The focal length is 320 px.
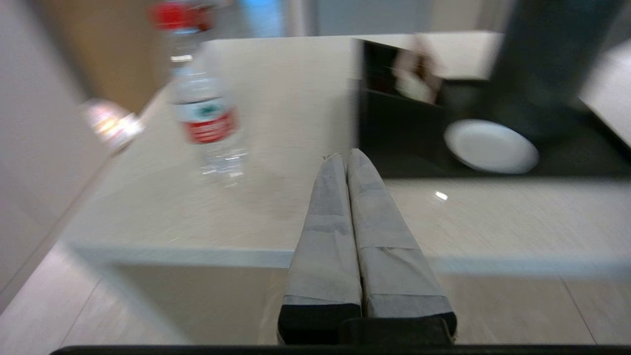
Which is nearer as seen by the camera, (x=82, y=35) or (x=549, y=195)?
(x=549, y=195)

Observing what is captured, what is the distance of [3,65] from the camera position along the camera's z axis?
1236mm

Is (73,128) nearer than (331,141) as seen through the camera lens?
No

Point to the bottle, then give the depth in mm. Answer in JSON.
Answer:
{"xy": [204, 111], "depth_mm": 349}

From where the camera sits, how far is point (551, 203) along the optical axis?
1.201 feet

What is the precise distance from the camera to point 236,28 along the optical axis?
305.9 cm

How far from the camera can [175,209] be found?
0.40m

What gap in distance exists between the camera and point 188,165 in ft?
1.49

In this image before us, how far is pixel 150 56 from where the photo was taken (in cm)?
223.9

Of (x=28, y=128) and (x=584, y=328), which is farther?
(x=28, y=128)

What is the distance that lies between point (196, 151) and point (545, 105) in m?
0.48

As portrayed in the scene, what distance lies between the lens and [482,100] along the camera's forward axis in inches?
19.03

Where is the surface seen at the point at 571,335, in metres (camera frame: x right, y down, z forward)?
(0.829, 0.507, 1.032)

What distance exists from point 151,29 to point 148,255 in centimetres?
242.1

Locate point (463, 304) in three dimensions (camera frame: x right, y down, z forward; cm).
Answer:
(51.8, 43.9, 112.2)

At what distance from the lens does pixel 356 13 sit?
5.550 feet

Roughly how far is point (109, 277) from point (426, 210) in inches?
16.67

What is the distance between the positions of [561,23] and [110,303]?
149.8cm
